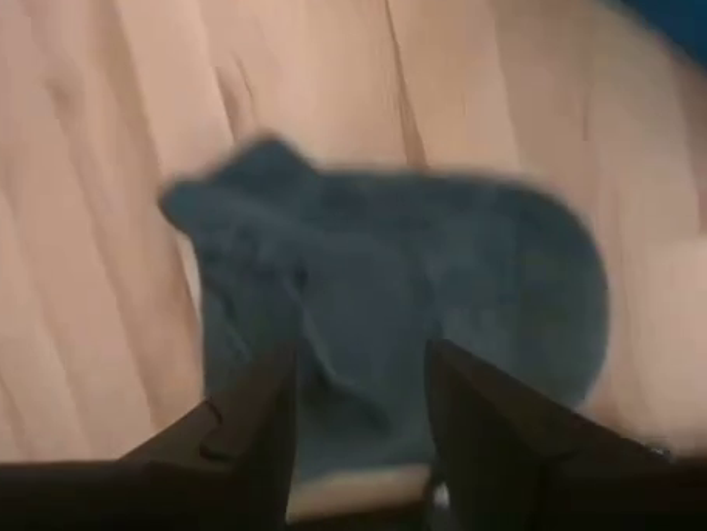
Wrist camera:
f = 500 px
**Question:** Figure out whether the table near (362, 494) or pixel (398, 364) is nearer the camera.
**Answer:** Pixel (398, 364)

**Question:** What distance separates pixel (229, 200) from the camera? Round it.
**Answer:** Roughly 23 centimetres

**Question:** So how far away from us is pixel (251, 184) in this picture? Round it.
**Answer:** Roughly 23 centimetres

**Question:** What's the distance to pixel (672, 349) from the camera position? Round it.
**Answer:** Roughly 27 centimetres

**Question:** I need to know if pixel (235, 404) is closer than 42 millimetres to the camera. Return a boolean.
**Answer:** False

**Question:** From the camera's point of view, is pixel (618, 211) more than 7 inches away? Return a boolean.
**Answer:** True

